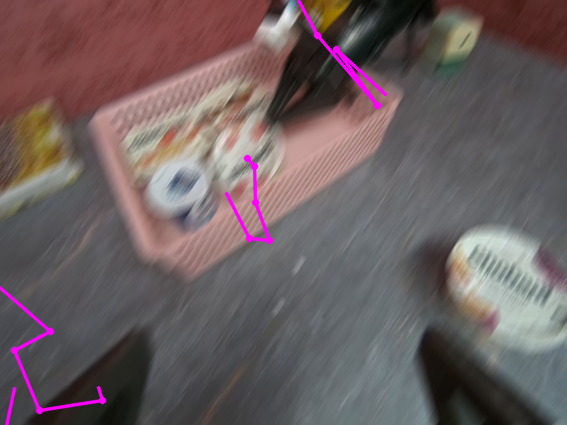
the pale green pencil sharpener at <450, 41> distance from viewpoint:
18.4 inches.
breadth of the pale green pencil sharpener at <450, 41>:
3.1 inches.
